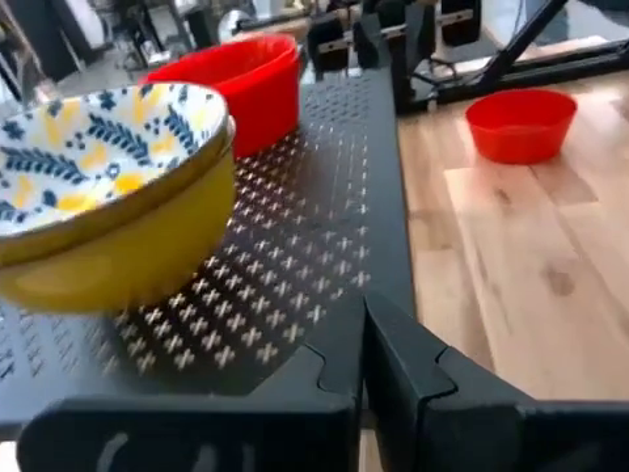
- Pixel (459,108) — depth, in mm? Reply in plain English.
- The camera sees pixel (459,108) at a depth of 687 mm.
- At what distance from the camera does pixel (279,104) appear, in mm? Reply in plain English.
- From where the picture was taken, pixel (279,104) is about 352 mm away.
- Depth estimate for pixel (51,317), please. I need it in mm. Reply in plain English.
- In this image, the depth of pixel (51,317) is roughly 230 mm.
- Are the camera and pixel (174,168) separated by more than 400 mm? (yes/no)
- no
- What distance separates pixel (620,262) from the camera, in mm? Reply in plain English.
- In this image, the depth of pixel (620,262) is roughly 351 mm.
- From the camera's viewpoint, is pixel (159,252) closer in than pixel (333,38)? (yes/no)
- yes
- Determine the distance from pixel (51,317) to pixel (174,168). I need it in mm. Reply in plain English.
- The distance of pixel (51,317) from pixel (174,168) is about 122 mm.
